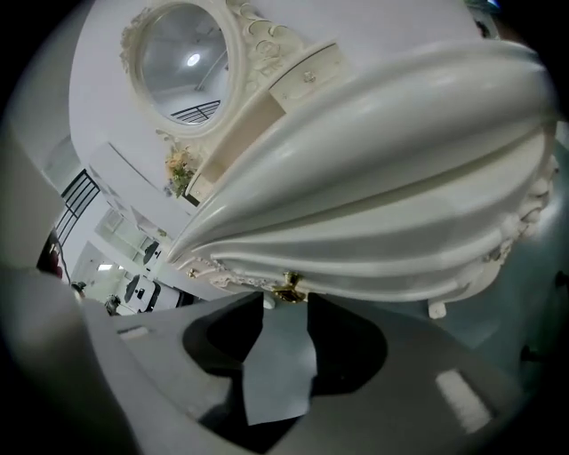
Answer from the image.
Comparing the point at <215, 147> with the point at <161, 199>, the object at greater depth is the point at <161, 199>.
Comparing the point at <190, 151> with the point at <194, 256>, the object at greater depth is the point at <190, 151>.
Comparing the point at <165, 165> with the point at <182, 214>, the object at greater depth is the point at <182, 214>.
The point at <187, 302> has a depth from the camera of one thousand seven hundred fifty-seven millimetres.
